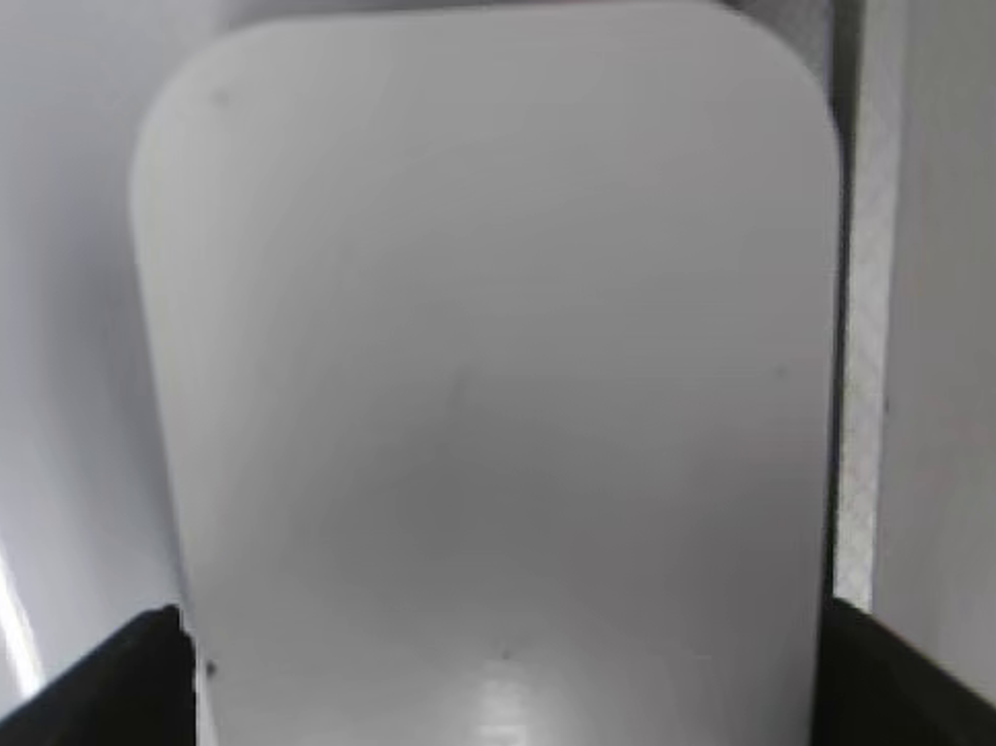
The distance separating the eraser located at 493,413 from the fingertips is 0.042 metres.
